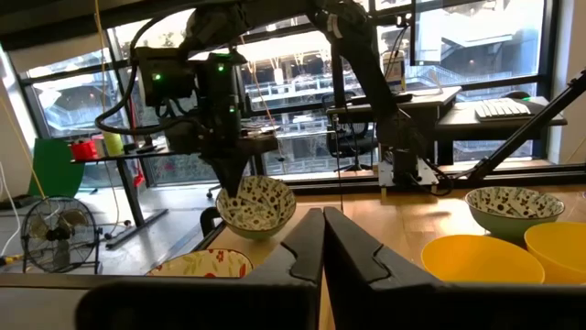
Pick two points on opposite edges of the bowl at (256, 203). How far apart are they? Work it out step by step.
Actual span ~ 13.6 cm
Edges: (226, 223), (289, 188)
Span in the image = sqrt((289 - 226)**2 + (223 - 188)**2) = 72 px
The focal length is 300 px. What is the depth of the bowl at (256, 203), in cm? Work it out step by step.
Depth = focal length * actual span / span in the image = 300 * 13.6 / 72 = 56.7 cm
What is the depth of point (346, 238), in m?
0.077
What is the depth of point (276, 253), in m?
0.068
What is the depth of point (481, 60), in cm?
294.5
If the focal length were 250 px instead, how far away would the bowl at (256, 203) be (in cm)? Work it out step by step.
Depth = focal length * actual span / span in the image = 250 * 13.6 / 72 = 47.2 cm
